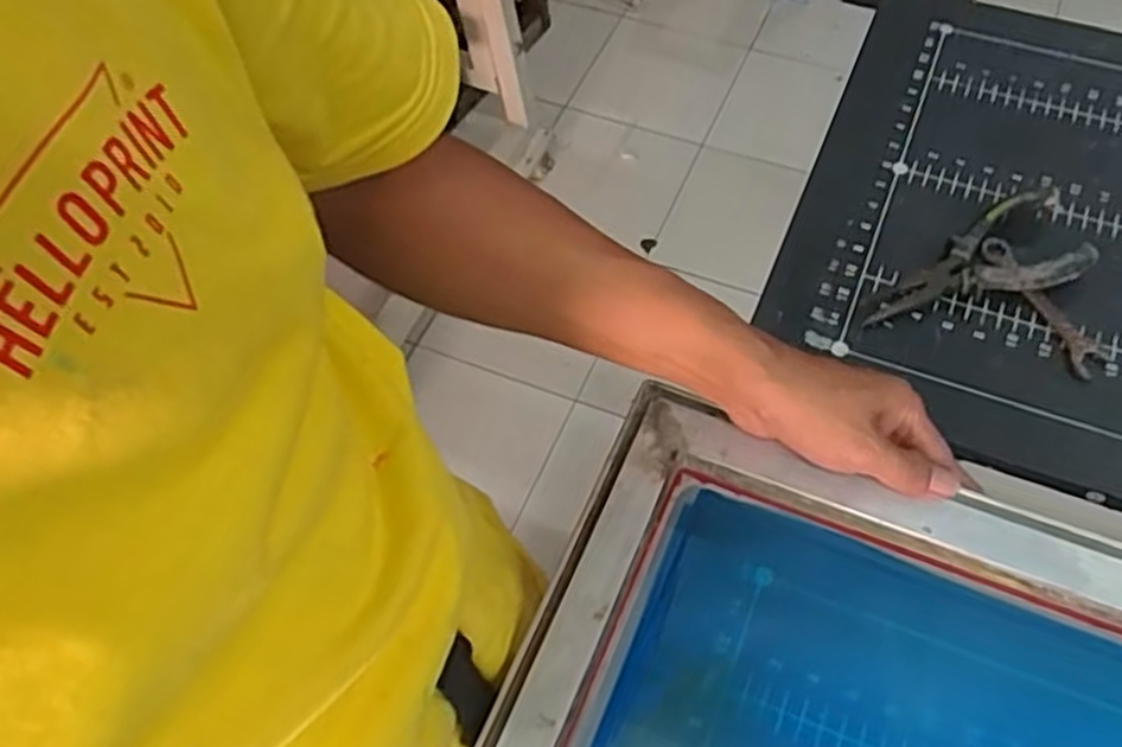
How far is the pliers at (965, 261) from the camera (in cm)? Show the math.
Edges: (861, 322), (1066, 220)
Real size parallel to the image plane ≈ 14.6 cm
Size in the image = √((1066 − 861)² + (322 − 220)²) = 229 px
Focal length ≈ 890 px
Depth = focal length × real size ÷ size in the image = 890 × 14.6 ÷ 229 = 56.7 cm
